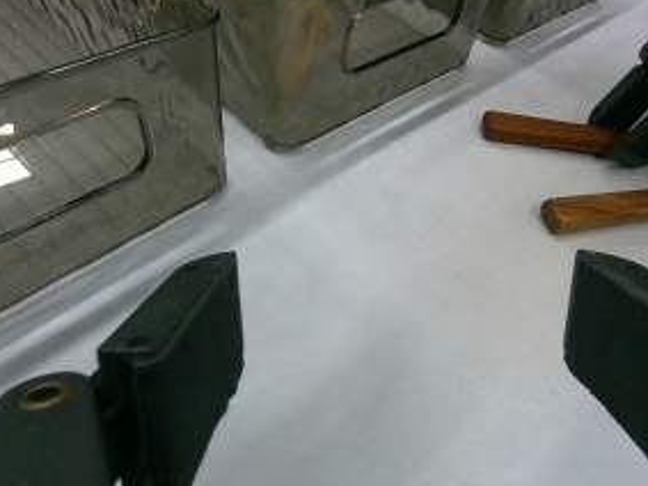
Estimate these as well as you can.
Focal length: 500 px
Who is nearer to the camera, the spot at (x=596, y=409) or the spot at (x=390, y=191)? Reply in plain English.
The closer one is the spot at (x=596, y=409).
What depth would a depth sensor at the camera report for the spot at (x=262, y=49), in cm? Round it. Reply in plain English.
That's 20 centimeters.
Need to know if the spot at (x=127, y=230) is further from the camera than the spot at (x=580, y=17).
No.
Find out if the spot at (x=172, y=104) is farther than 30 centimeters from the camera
No.
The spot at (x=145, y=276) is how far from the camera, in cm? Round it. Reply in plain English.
19 centimeters or so.
